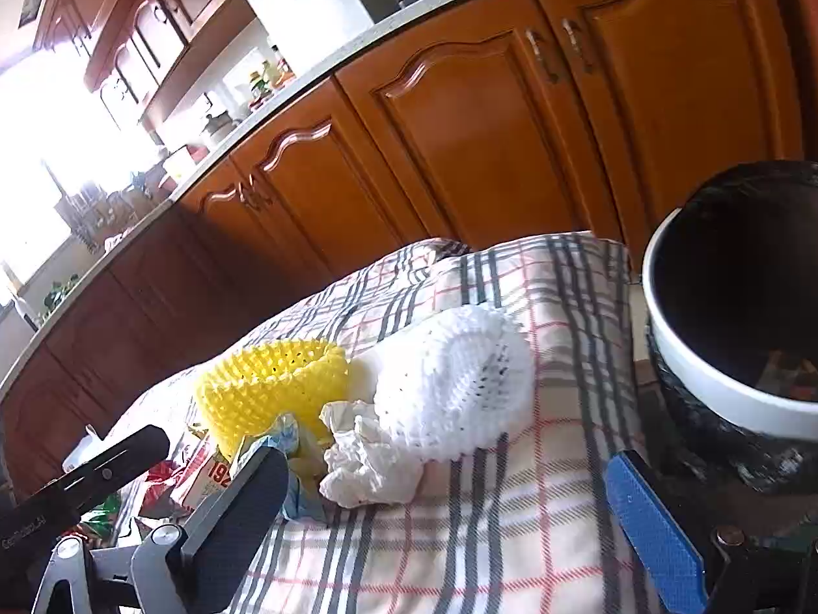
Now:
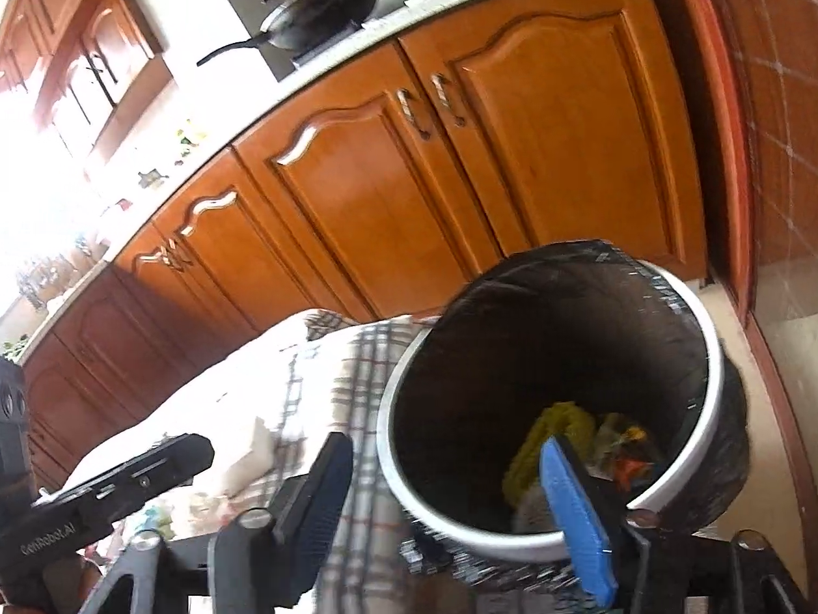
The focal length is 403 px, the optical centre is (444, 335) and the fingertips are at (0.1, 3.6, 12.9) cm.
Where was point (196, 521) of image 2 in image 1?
[364, 443]
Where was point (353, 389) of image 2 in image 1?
[561, 292]
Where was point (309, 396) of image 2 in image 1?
[496, 301]
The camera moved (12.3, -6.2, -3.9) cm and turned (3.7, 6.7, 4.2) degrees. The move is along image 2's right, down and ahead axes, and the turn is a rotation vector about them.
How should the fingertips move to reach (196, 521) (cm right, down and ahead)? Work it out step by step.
Match in image 1: (364, 443)
Lens distortion: too large to triangulate
Depth by eye ≈ 22.0 cm
Right of the camera ≈ -17.3 cm
Down from the camera ≈ 13.1 cm
From the fingertips = (right, down, depth) - fingertips = (-17.3, 13.1, 22.0) - (0.1, 3.6, 12.9) = (-17.4, 9.5, 9.1) cm
Between the fingers? no
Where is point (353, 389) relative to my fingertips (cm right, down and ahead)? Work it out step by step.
Match in image 1: (561, 292)
Lens distortion: small
Without the rotation = (561, 292) rotated by (-3.7, -6.7, -4.2) degrees = (509, 312)
Parallax in x = 509 - 353 = 156 px
Pixels from centre = 509 - 444 = 65 px
Depth = (focal length * move right - pixels from centre * move ahead) / parallax = (403 * 12.3 - 65 * (-3.9)) / 156 = (4956.9 - (-253.5)) / 156 = 5210.4 / 156 = 33.4 cm
Right of the camera ≈ -7.7 cm
Down from the camera ≈ 4.6 cm
From the fingertips = (right, down, depth) - fingertips = (-7.7, 4.6, 33.4) - (0.1, 3.6, 12.9) = (-7.8, 1.0, 20.5) cm
Between the fingers? no
